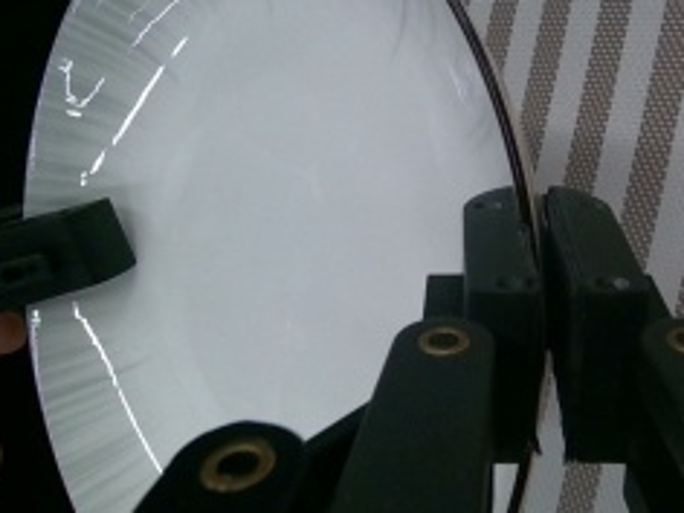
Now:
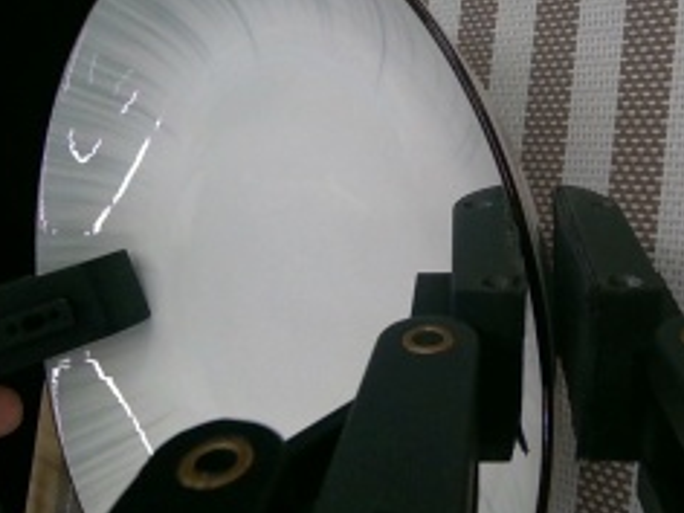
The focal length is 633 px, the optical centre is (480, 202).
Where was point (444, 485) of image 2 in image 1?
on the gripper
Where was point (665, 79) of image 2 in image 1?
out of view
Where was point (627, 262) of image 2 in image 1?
on the gripper
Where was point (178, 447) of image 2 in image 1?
on the gripper
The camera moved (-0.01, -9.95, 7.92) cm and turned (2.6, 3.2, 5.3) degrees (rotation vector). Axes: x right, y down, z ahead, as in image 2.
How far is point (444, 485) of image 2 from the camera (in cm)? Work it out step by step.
Match in image 1: it moves with the camera, so can't triangulate
Depth by eye ≈ 5.0 cm
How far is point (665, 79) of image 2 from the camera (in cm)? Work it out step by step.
Match in image 1: out of view, so can't triangulate
Depth by eye ≈ 13.0 cm
